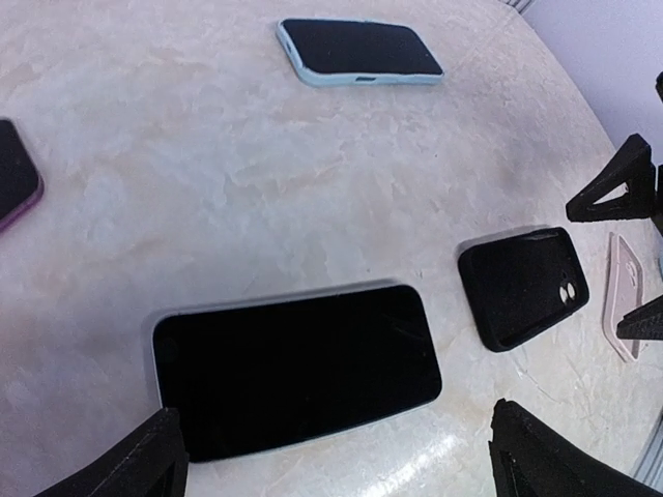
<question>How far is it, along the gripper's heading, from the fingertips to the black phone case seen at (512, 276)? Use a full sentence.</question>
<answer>The approach-axis offset between the TCP and the black phone case seen at (512, 276) is 15.3 cm.</answer>
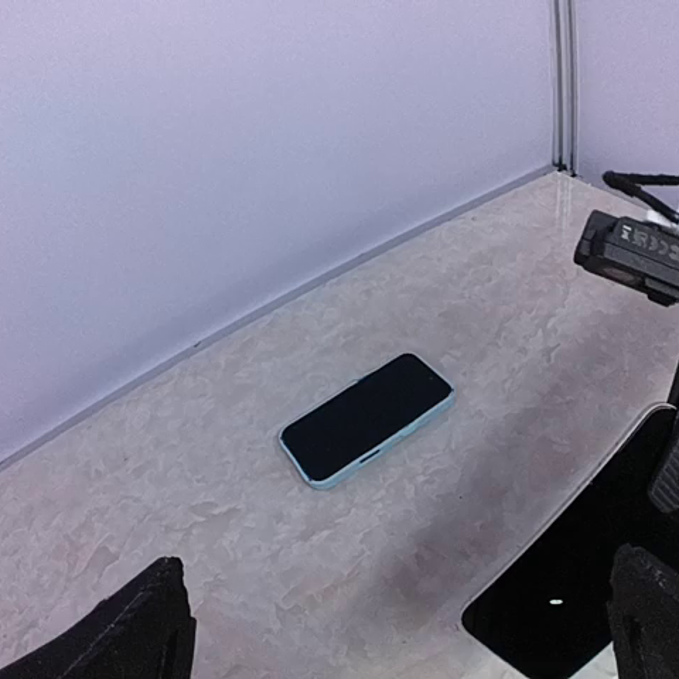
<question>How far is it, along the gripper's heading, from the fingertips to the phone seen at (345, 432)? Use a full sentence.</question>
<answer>The approach-axis offset between the TCP and the phone seen at (345, 432) is 28.0 cm.</answer>
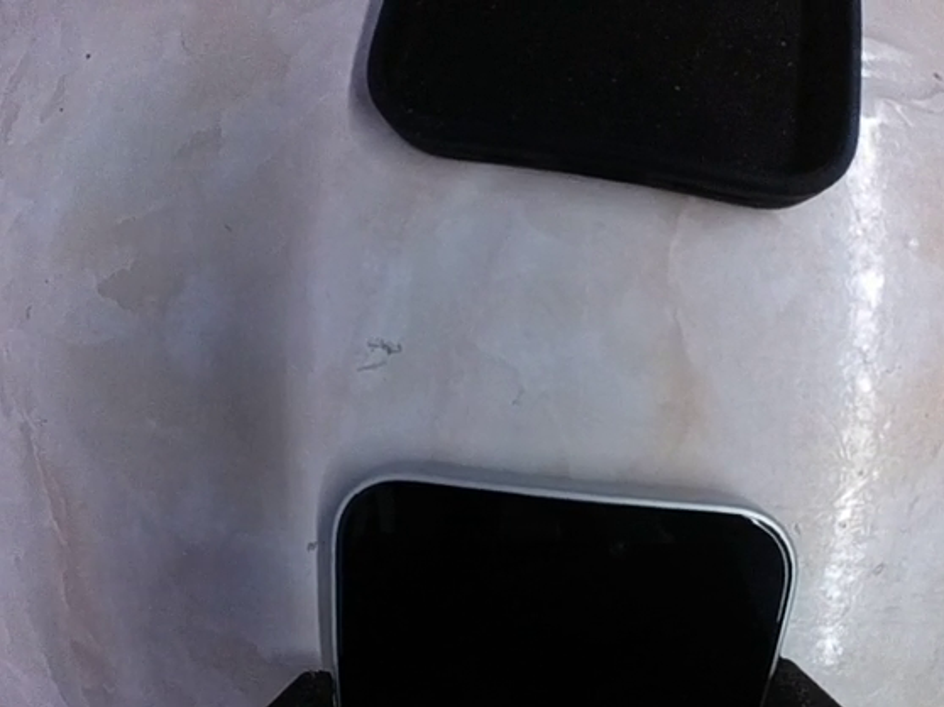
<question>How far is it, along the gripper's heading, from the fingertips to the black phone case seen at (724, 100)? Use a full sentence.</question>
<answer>The approach-axis offset between the TCP and the black phone case seen at (724, 100) is 3.3 cm.</answer>
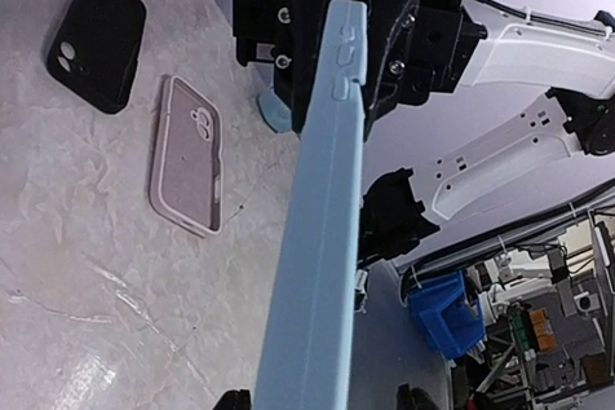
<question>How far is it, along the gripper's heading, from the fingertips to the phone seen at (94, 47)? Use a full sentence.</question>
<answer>The approach-axis offset between the TCP and the phone seen at (94, 47) is 28.1 cm.</answer>
